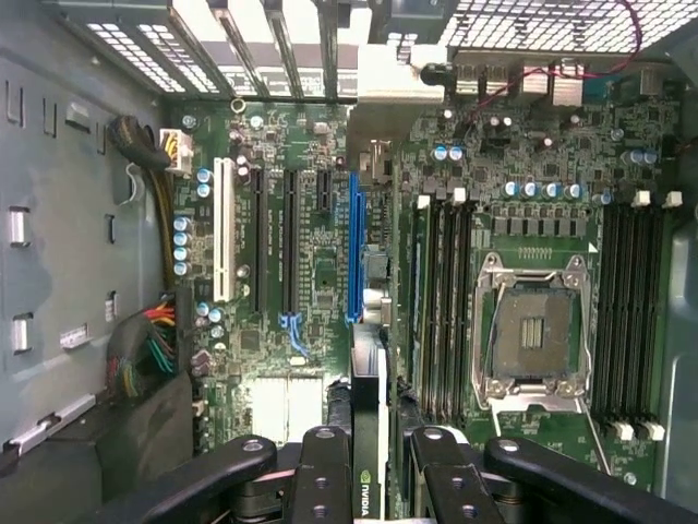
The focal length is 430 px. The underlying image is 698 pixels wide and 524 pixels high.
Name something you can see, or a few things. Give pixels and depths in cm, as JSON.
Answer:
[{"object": "motherboard", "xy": [316, 273], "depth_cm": 27.3}, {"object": "processor socket", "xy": [536, 333], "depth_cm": 27.7}, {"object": "gpu", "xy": [366, 426], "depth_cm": 12.9}]

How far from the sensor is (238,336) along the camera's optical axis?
27.5cm

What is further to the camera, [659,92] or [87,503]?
[659,92]

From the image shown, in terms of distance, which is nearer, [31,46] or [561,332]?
[31,46]

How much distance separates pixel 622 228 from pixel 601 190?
0.03m

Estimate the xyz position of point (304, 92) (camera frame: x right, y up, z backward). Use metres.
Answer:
(-0.025, 0.103, -0.252)

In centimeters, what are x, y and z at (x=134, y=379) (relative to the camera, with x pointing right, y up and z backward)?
(-10.4, -5.5, -20.7)

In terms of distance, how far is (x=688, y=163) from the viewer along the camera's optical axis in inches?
10.42

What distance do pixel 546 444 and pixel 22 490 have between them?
0.935 ft

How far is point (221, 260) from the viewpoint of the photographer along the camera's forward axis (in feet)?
0.85

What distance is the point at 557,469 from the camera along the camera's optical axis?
8.9 cm

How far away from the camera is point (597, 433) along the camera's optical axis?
11.22 inches

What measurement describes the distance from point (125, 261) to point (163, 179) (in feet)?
0.18

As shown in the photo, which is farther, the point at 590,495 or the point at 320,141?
the point at 320,141

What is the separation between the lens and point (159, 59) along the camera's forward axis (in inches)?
8.06

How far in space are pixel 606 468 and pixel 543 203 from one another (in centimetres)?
17.7

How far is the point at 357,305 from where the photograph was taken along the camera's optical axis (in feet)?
0.89

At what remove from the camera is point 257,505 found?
9.2 cm
